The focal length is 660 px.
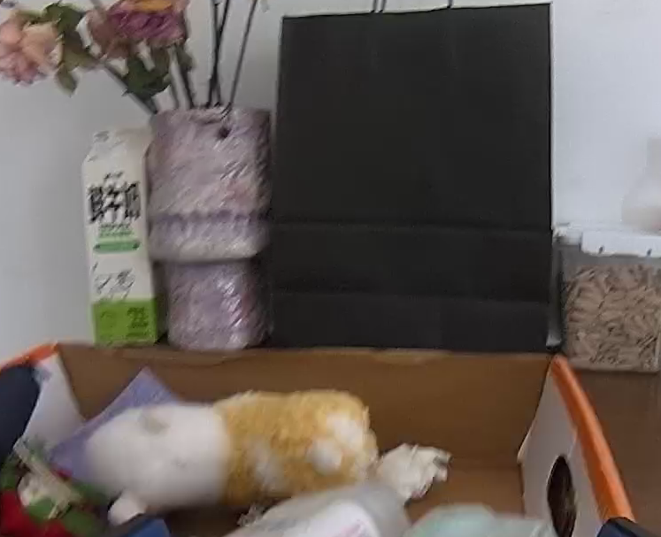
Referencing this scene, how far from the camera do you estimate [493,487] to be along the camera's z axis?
0.35 m

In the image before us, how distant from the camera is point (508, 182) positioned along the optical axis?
0.55 metres

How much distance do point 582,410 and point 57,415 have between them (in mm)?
322

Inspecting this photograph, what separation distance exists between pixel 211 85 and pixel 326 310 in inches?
9.55

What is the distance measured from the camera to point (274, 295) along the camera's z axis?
62.6cm

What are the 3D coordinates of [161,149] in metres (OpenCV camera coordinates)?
(-0.168, -0.121, 0.637)

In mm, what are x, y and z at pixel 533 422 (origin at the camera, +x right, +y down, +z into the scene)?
(118, 88, 362)

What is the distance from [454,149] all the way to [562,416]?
1.044ft

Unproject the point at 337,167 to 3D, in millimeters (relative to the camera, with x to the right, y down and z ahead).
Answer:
(6, -93, 600)

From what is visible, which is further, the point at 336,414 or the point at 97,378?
the point at 97,378

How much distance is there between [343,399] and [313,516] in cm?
8.5

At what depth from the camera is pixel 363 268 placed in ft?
1.97

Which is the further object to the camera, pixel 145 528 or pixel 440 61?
pixel 440 61

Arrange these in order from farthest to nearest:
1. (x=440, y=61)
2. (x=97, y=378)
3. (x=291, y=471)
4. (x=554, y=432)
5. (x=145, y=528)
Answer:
(x=440, y=61) → (x=97, y=378) → (x=554, y=432) → (x=291, y=471) → (x=145, y=528)

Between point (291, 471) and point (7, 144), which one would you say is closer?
point (291, 471)

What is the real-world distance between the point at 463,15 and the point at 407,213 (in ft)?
0.62

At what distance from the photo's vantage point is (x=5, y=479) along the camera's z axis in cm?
26.6

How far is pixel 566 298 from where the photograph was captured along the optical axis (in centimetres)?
55.7

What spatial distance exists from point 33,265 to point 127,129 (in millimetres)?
272

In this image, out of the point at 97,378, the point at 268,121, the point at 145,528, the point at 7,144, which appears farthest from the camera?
the point at 7,144

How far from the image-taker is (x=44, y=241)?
2.730ft

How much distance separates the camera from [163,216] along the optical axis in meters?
0.64

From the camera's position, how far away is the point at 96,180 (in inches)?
26.77
